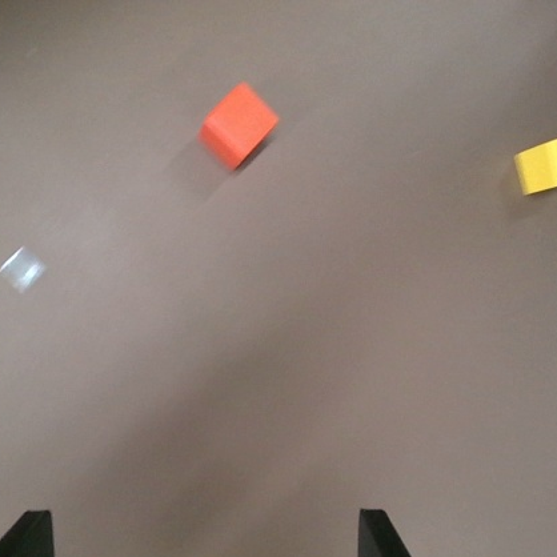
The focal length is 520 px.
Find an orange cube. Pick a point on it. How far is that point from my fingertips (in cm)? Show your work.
Where the fingertips would meet: at (207, 520), depth ~ 16.4 cm
Orange cube: at (240, 123), depth ~ 47.5 cm
Ahead = object depth - fingertip depth = 47.5 - 16.4 = 31.1 cm
Right of the fingertips ~ 1.1 cm
Down from the fingertips ~ -24.9 cm
Straight-line distance = sqrt(ahead**2 + right**2 + down**2) = sqrt(31.1**2 + 1.1**2 + (-24.9)**2) = 39.9 cm
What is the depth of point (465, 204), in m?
0.584
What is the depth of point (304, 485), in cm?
55.0
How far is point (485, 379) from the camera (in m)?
0.597
